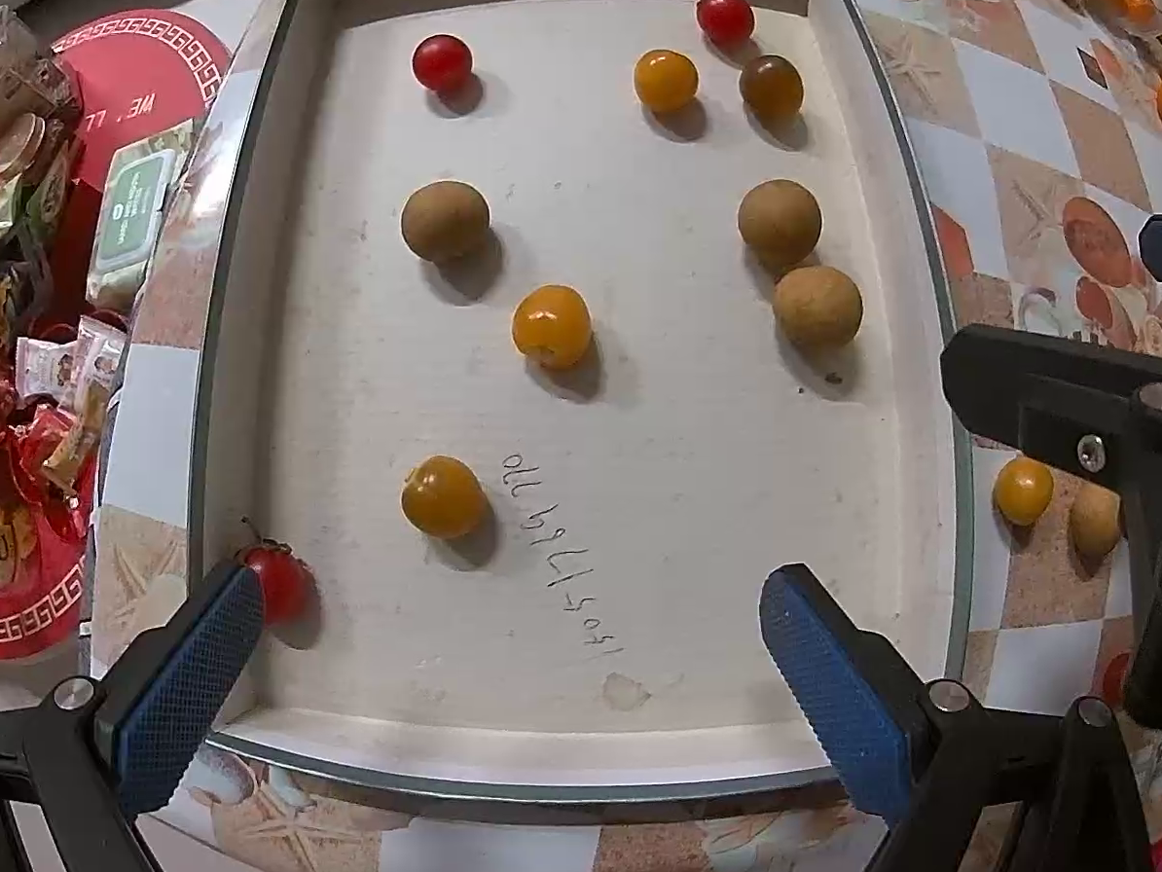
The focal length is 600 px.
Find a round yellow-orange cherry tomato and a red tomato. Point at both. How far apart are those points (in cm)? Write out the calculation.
Round yellow-orange cherry tomato: at (550, 328), depth ~ 15.7 cm
Red tomato: at (442, 64), depth ~ 18.2 cm
Offset in the image plane ~ 10.1 cm
Depth offset = 18.2 - 15.7 = 2.5 cm
Straight-line distance = sqrt(offset in the image plane**2 + depth offset**2) = sqrt(10.1**2 + 2.5**2) = 10.4 cm
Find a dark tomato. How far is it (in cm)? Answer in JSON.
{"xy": [285, 578], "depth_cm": 15.6}
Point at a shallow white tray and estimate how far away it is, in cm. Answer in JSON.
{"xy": [696, 459], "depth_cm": 16.3}
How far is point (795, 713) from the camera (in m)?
0.146
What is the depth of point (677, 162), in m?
0.181
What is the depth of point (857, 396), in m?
0.162
